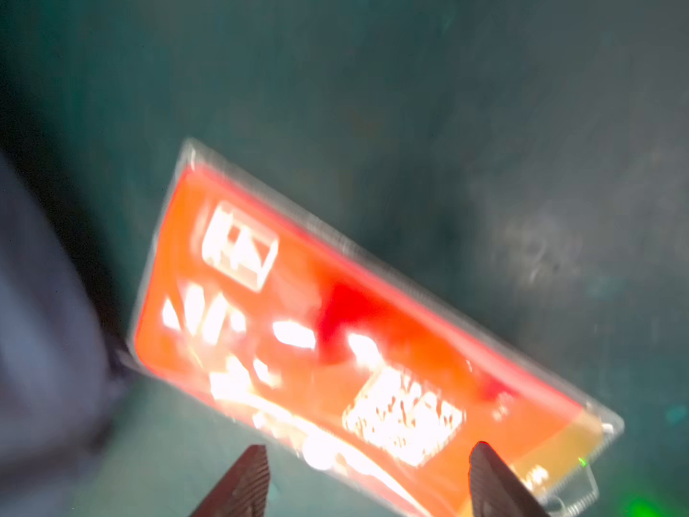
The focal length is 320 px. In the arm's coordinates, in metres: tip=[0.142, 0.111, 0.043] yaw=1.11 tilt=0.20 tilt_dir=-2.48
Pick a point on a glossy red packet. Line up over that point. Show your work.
Glossy red packet: pixel (340, 324)
Spot straight below the gripper: (371, 397)
Error right in the image: about -0.011 m
Error up in the image: about 0.027 m
Image right, in the arm's axes = (cos(yaw), sin(yaw)) = (cos(1.11), sin(1.11)) = (0.445, 0.896)
Image up, in the arm's axes = (-sin(yaw), cos(yaw)) = (-0.896, 0.445)
Move = error right * image right + error up * image up = -0.011 * (0.445, 0.896) + 0.027 * (-0.896, 0.445) = (-0.029, 0.002) m
Target = tip + move = (0.142, 0.111) + (-0.029, 0.002) = (0.113, 0.113) m
Distance to move = sqrt((-0.029)^2 + 0.002^2) = 0.029 m
Lined up before the move (within 0.02 m)? 0.029 >= 0.02, so no
